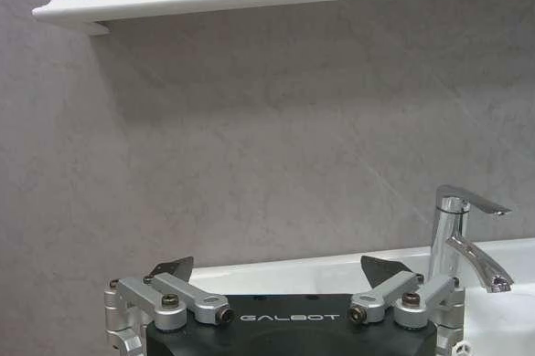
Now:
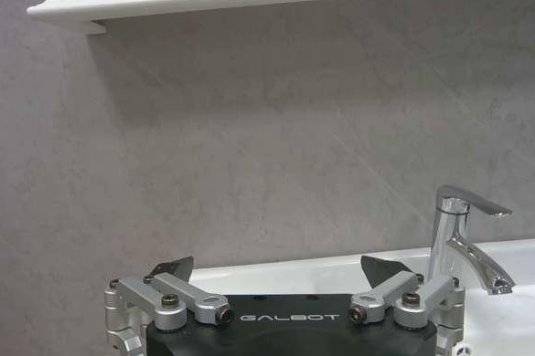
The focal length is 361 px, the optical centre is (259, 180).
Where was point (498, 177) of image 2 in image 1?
[497, 177]
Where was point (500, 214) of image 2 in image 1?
[499, 213]
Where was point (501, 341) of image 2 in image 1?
[500, 340]
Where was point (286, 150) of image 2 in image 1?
[287, 150]
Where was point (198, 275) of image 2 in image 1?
[199, 274]
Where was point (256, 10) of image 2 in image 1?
[258, 11]
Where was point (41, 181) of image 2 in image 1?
[44, 180]
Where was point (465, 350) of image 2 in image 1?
[464, 347]
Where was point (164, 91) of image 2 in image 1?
[166, 92]
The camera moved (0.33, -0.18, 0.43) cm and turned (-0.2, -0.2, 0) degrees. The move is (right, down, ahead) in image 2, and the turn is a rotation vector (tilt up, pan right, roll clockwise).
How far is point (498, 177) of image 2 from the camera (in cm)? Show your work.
Match in image 1: (497, 177)
Lens distortion: small
Without the rotation = (497, 177) rotated by (0.2, 0.2, 0) degrees = (499, 176)
Disparity in x = 499 - 498 = 1 px, too small to triangulate
Estimated depth ≈ 55.7 cm
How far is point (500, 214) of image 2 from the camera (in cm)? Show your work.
Match in image 1: (499, 213)
Lens distortion: small
Without the rotation = (499, 213) rotated by (0.2, 0.2, 0) degrees = (501, 212)
Disparity in y = 212 - 214 = -2 px, too small to triangulate
Estimated depth ≈ 40.2 cm
